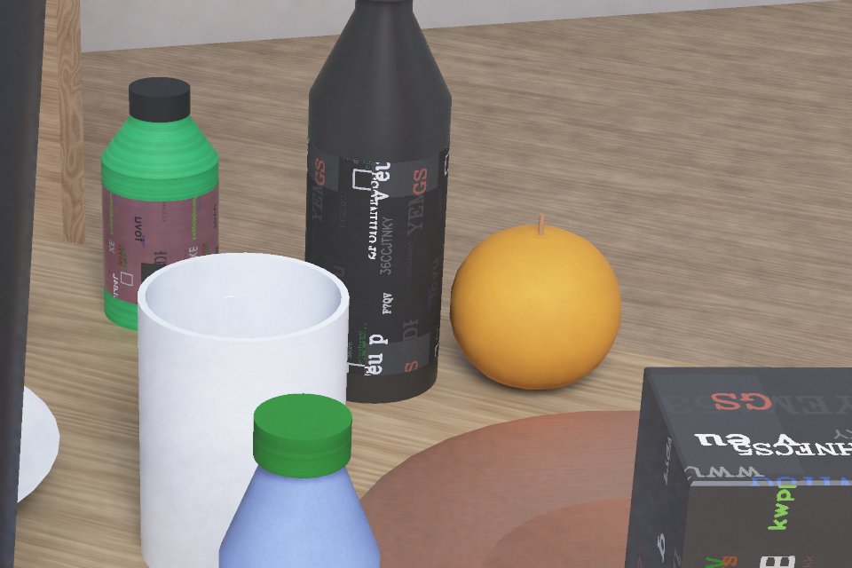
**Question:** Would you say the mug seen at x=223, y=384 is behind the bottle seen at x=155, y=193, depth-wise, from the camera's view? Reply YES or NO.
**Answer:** NO

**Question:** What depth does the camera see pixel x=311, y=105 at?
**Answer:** 93.9cm

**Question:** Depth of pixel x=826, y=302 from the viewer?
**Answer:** 301.8cm

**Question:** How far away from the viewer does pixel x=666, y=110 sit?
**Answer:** 375.0cm

